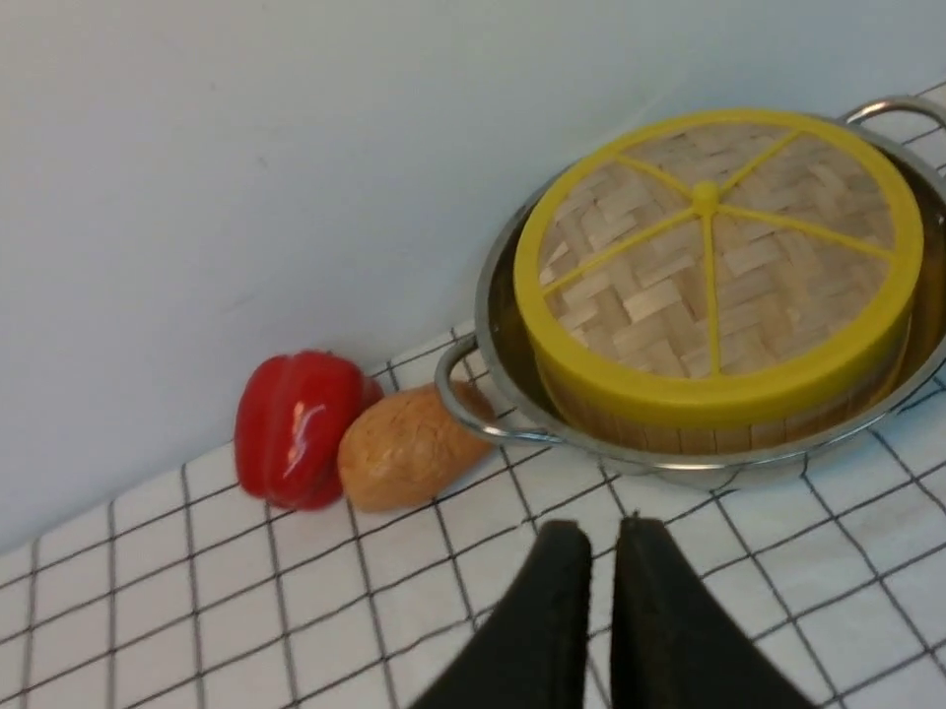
the lid at column 719, row 252 depth (from camera): 17.8 in
the lid at column 719, row 252 width across: 8.1 in
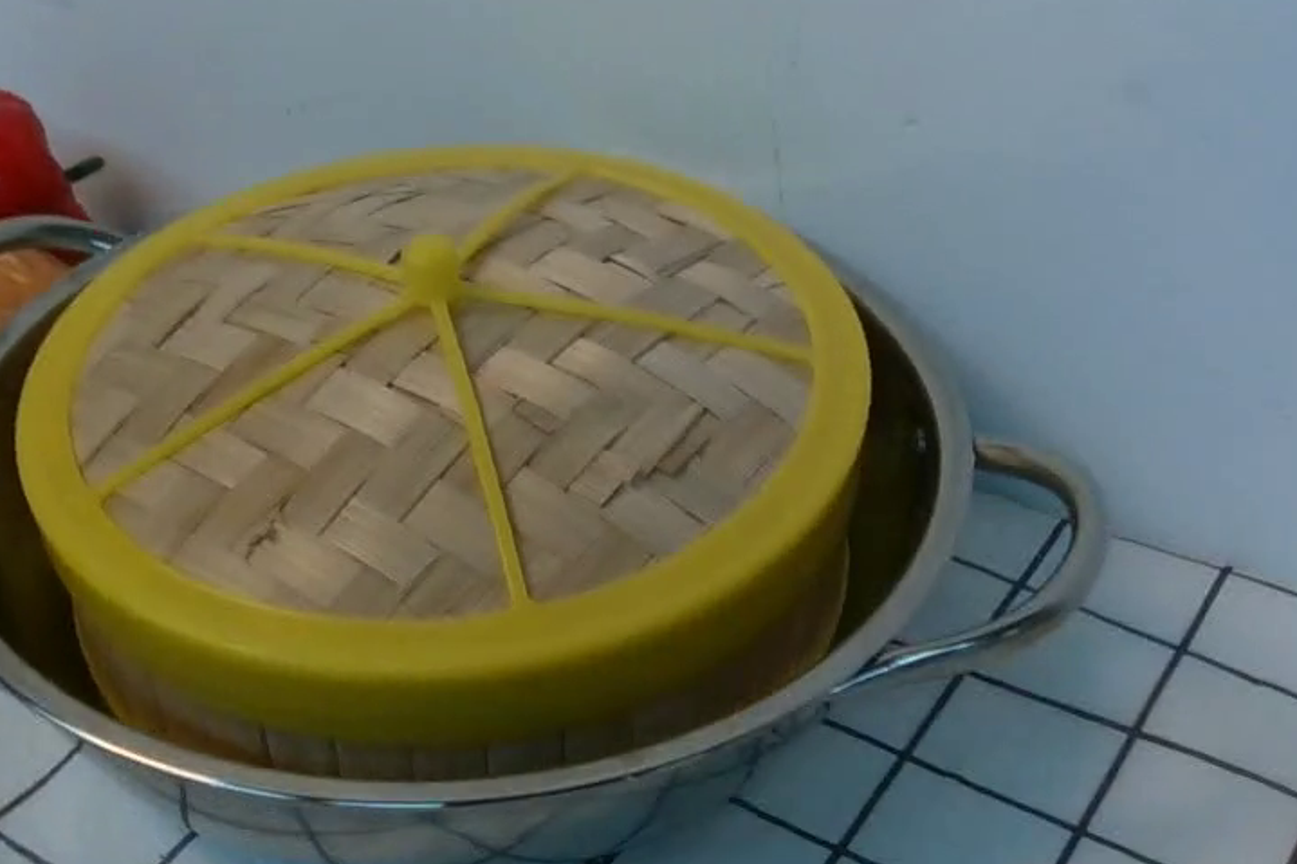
the lid at column 446, row 404 depth (from camera): 15.3 in
